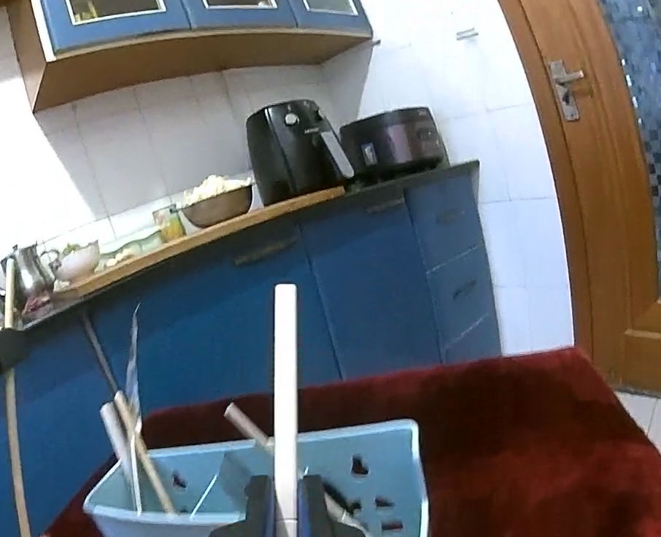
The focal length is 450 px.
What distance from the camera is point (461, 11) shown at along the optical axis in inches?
48.63

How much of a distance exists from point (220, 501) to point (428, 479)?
0.529 feet

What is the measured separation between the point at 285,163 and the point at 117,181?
1.547 feet

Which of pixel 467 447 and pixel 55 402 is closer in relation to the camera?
pixel 467 447

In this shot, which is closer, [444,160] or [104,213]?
[104,213]

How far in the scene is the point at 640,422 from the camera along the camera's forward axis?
3.448 feet

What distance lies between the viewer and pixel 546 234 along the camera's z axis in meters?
1.318

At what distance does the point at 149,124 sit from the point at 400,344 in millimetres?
957

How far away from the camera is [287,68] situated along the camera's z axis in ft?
5.190

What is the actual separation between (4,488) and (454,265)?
126.4 centimetres

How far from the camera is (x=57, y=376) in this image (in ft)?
1.934

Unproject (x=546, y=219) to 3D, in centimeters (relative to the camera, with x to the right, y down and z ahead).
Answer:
(67.7, -18.6, 130.3)

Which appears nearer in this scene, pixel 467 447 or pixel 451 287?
pixel 467 447

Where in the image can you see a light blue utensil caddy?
(229, 484)

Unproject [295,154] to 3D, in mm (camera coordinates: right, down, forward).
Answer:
(-86, -310, 1180)

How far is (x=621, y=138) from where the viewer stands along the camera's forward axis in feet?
3.428

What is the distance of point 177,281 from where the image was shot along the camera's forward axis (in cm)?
74.4

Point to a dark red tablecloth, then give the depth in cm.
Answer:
(536, 453), 29.8 cm

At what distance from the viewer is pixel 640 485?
221 millimetres
